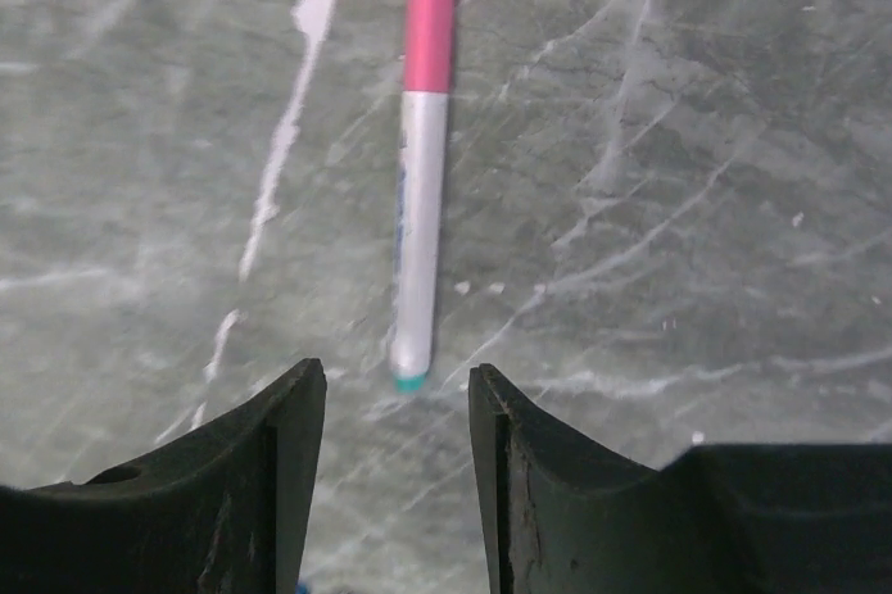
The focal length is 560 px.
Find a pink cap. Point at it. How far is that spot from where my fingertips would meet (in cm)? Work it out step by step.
Where the fingertips would meet: pixel (396, 375), depth ≈ 14.9 cm
Pink cap: pixel (429, 31), depth ≈ 15.1 cm
Forward = object depth - fingertip depth = 15.1 - 14.9 = 0.2 cm
Right of the fingertips ≈ 0.9 cm
Down from the fingertips ≈ -9.3 cm
Straight-line distance = √(forward² + right² + down²) = √(0.2² + 0.9² + (-9.3)²) = 9.3 cm
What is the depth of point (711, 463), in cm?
3.5
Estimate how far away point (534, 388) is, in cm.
18.7
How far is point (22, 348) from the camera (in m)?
0.213
